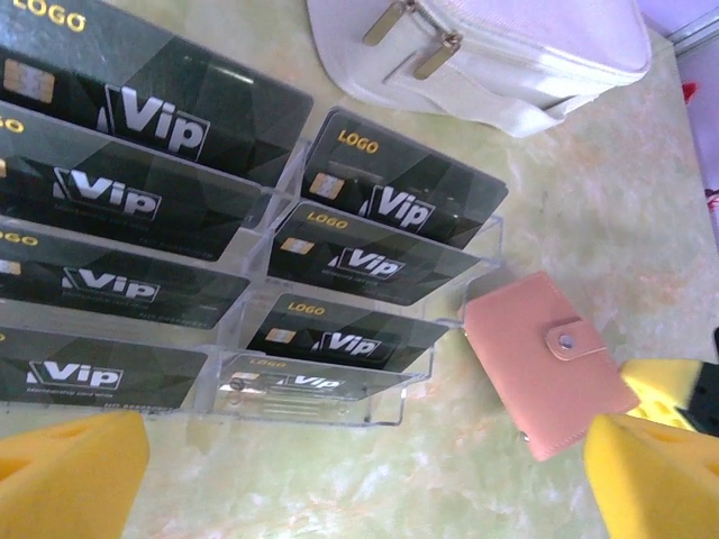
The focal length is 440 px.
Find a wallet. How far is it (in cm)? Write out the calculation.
Pixel: (551, 359)
Edge pixels: (494, 387), (595, 328)
Apparent size = sqrt((595 - 494)^2 + (387 - 328)^2) = 117 px
Real size ≈ 8.0 cm
Depth = focal length * real size / apparent size = 440 * 8.0 / 117 = 30.1 cm
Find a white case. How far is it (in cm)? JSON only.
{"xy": [483, 51], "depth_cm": 25.0}
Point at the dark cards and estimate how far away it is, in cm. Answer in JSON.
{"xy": [392, 197], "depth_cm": 17.5}
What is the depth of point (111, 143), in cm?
12.2
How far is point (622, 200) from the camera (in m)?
0.469
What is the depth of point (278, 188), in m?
0.160
